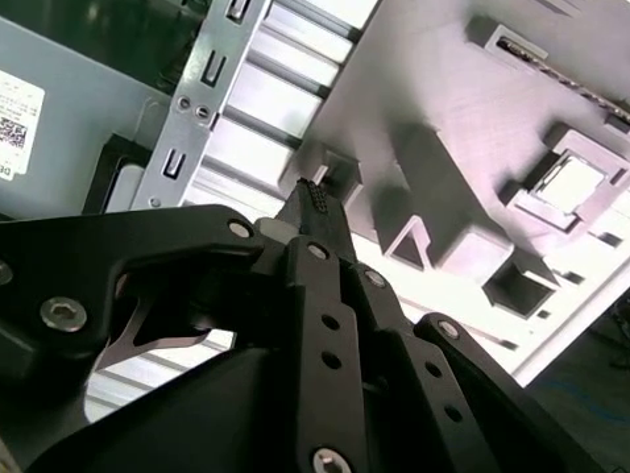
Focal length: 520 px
Looking through the camera, point 154,424 is about 2.6in away.
Between point 564,364 and the pocket at pixel 571,179, the one lying at greater depth is point 564,364.
Out of point 264,65 and point 530,243, closest to the camera is point 264,65.
In this image, the depth of point 626,33 is roughly 13.0in.
Looking through the camera, point 65,1 is about 11.1in away.
